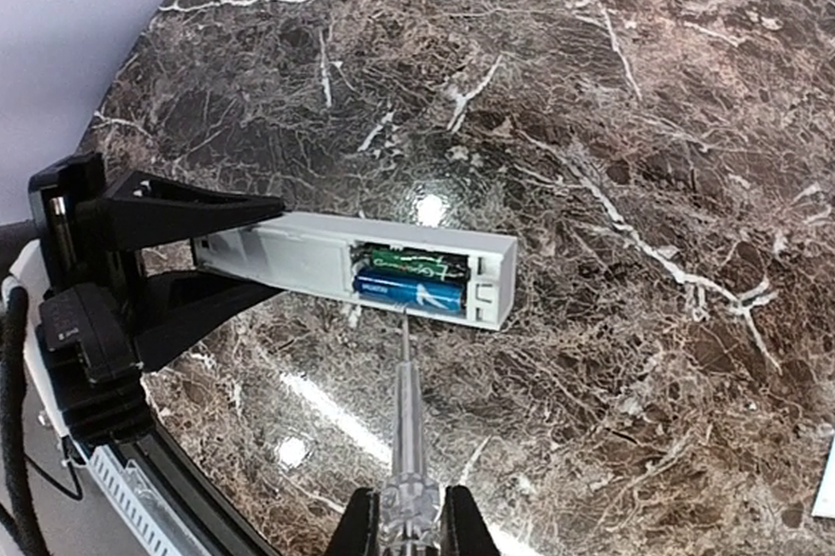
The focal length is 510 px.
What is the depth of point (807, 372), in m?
0.232
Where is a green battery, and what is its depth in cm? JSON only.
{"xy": [410, 262], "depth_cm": 18.2}
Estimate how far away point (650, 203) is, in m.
0.291
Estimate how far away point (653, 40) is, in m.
0.308
